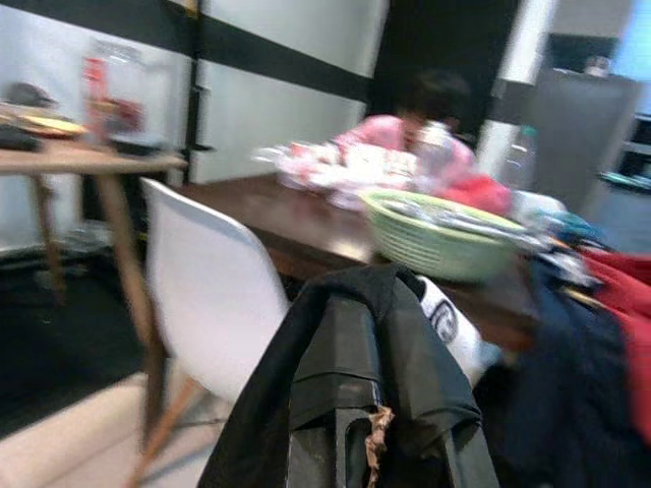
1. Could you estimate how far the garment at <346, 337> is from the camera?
Approx. 2.9 in.
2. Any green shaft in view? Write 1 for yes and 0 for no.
0
